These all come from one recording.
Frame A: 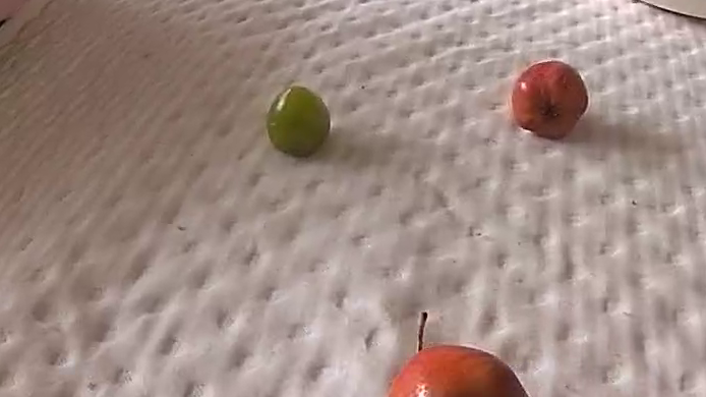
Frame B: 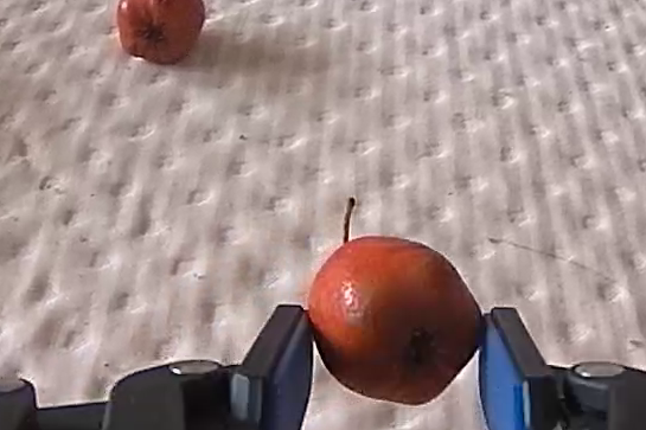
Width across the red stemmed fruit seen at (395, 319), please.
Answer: ~30 mm
